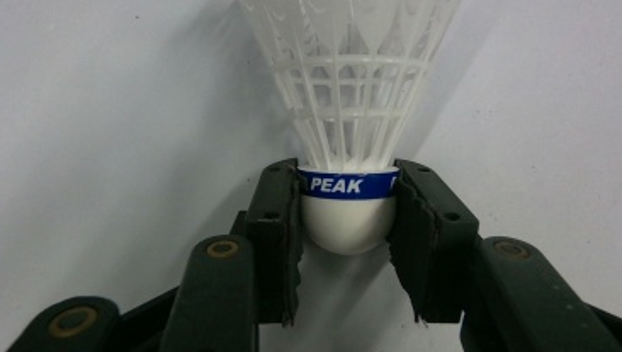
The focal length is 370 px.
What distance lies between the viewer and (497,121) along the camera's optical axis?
115mm

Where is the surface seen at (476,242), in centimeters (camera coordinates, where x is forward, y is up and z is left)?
(7.0, -1.3, -3.2)

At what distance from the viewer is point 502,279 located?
60 mm

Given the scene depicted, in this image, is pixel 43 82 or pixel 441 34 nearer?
pixel 441 34

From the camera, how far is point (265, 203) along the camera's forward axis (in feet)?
0.24

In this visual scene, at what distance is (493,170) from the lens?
11.3 cm

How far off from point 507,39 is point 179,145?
108 mm

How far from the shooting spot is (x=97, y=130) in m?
0.11

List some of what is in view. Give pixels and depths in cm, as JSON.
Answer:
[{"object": "white plastic shuttlecock", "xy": [347, 84], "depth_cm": 7.2}]

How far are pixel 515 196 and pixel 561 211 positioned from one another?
15 mm

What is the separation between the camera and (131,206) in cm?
10.8

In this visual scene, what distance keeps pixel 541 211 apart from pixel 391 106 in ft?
0.23

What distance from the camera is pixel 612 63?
0.12 m

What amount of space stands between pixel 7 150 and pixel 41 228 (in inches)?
1.01

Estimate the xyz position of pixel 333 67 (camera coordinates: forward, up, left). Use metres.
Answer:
(0.071, 0.021, -0.004)

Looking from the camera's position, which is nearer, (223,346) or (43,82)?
(223,346)

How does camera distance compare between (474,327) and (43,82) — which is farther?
(43,82)

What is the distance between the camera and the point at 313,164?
8.1 cm
